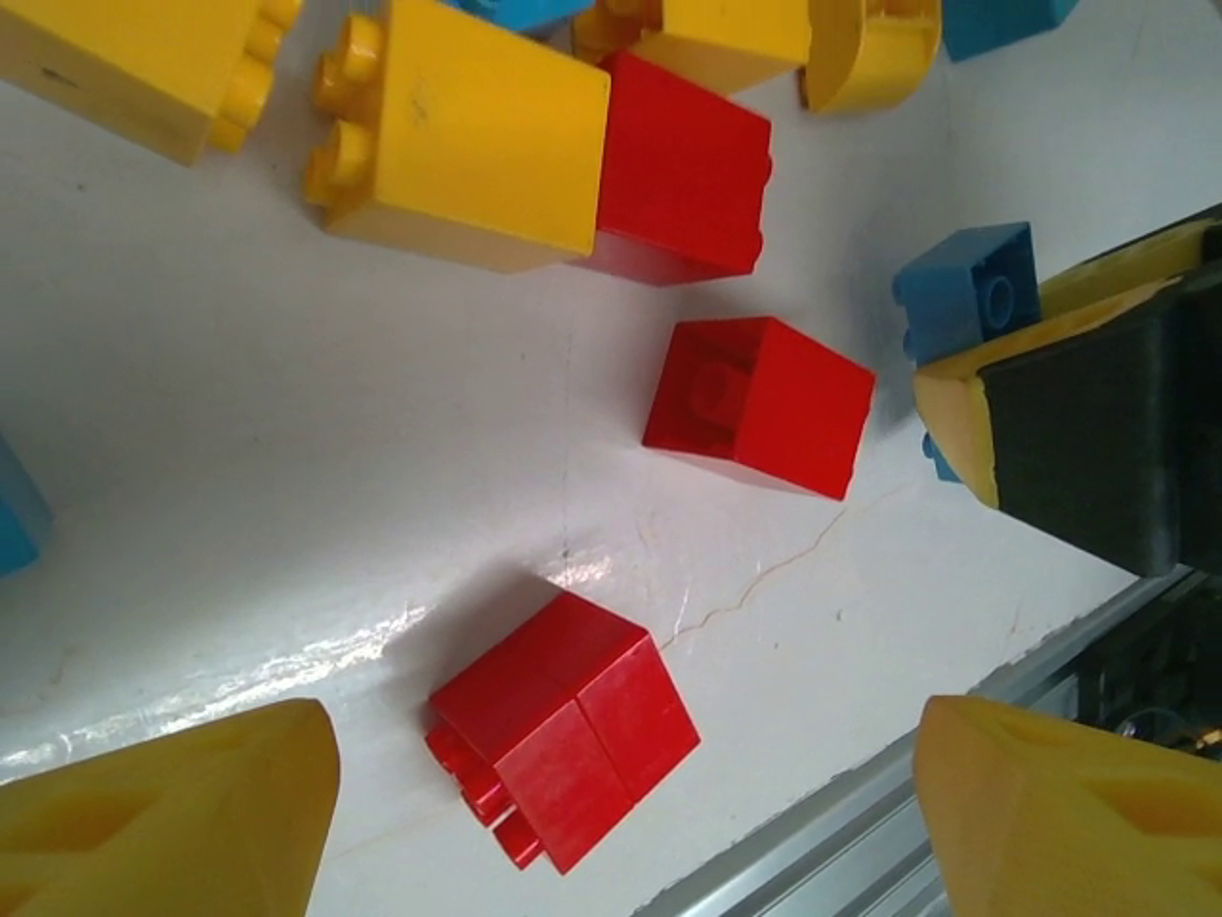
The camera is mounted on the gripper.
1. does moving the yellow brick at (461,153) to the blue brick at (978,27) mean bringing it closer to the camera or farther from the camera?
Farther.
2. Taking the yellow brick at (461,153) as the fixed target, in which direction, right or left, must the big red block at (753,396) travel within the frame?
Left.
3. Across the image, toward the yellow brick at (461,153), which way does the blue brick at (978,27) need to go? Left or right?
Left.
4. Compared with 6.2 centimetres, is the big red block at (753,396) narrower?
Yes.
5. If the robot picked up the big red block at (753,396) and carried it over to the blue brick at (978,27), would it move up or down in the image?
Up.
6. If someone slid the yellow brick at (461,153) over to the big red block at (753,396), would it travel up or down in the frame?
Down.
